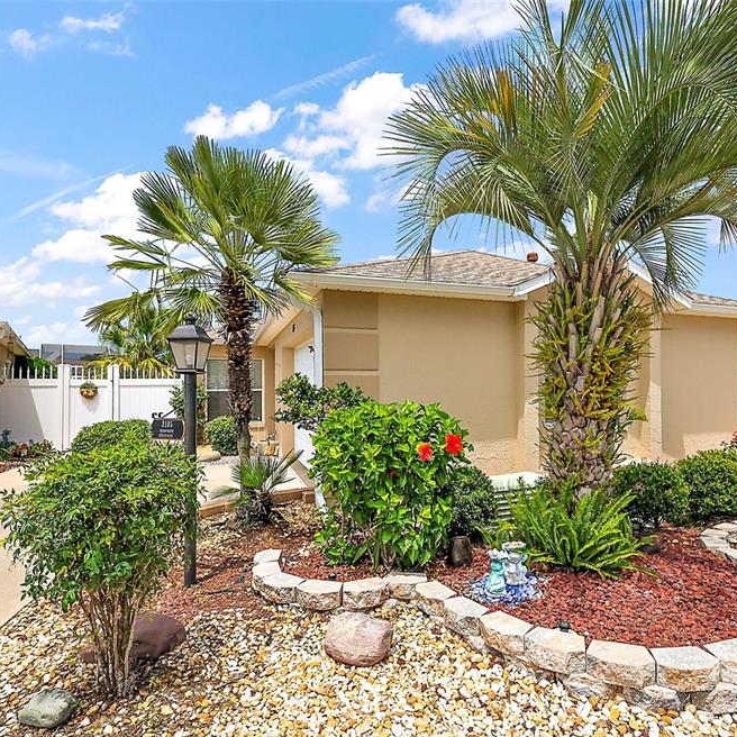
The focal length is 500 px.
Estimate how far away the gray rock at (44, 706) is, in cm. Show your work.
Opposite edges: (21, 723), (74, 695)
Actual size ≈ 36.2 cm
Apparent size = sqrt((74 - 21)^2 + (723 - 695)^2) = 60 px
Depth = focal length * actual size / apparent size = 500 * 36.2 / 60 = 301.7 cm
